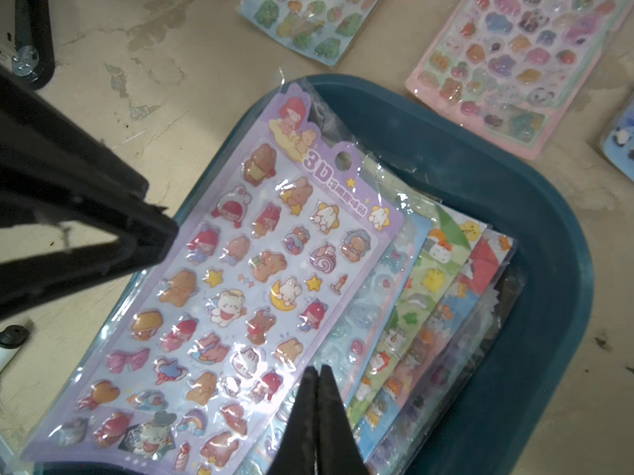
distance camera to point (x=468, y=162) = 0.14 meters
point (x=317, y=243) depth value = 0.15 meters
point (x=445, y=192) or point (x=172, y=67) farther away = point (x=172, y=67)
